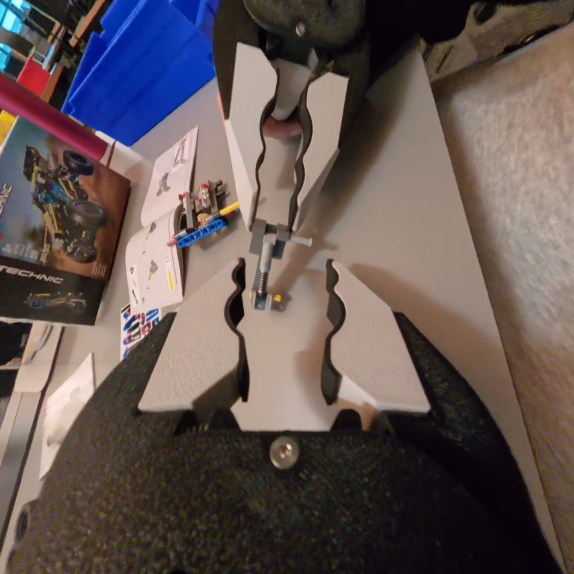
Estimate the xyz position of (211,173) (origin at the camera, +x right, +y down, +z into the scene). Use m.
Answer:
(-0.094, -0.140, 0.299)

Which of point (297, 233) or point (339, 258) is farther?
point (297, 233)

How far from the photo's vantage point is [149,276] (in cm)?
29.1

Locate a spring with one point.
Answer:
(263, 270)

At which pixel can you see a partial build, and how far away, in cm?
(201, 214), 25.4 cm

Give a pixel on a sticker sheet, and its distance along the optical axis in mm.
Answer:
[140, 326], 293 mm

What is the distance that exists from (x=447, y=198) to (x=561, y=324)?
0.359ft

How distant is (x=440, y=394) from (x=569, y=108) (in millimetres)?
236

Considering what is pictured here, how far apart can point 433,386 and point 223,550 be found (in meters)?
0.060

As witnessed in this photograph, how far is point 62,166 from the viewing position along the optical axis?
34.3cm

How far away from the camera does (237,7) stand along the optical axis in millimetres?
132

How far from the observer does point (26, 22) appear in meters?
3.536

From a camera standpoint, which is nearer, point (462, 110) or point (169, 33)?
point (462, 110)

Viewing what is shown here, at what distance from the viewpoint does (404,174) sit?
16.6 cm

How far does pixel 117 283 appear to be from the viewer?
35.5 centimetres

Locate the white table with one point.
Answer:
[388,217]

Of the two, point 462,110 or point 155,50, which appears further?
point 155,50

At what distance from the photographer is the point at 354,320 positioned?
90 mm

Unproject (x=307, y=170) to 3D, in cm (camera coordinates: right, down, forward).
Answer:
(1.3, -7.4, 15.4)

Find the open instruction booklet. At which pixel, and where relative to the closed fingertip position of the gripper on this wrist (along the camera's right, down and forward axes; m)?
(161, 242), offset (-0.147, -0.038, 0.130)

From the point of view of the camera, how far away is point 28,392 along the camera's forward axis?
427 millimetres

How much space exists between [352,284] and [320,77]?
132 millimetres
